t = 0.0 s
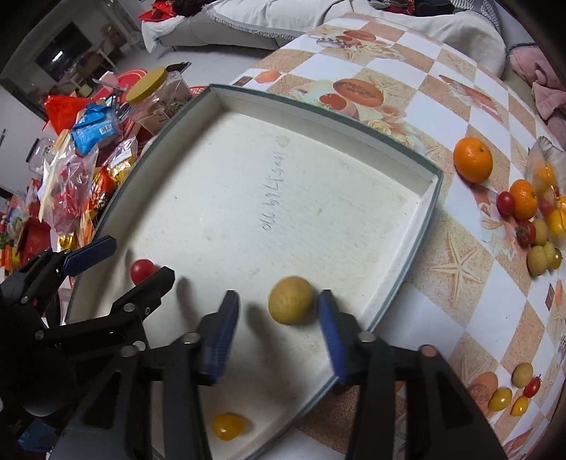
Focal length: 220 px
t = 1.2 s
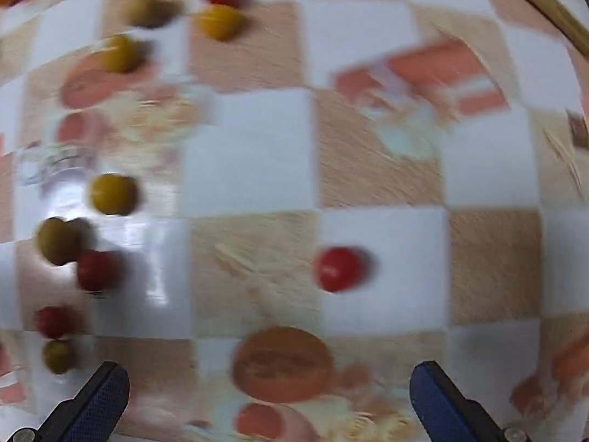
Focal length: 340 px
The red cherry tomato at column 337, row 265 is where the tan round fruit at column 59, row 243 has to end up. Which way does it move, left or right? right
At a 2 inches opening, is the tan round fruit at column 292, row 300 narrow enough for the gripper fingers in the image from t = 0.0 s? yes
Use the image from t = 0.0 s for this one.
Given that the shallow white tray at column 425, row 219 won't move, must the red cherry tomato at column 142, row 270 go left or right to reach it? right
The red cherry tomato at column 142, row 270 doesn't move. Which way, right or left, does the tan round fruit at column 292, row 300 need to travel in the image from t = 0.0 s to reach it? left
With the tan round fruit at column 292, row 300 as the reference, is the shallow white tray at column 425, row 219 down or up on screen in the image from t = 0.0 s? up
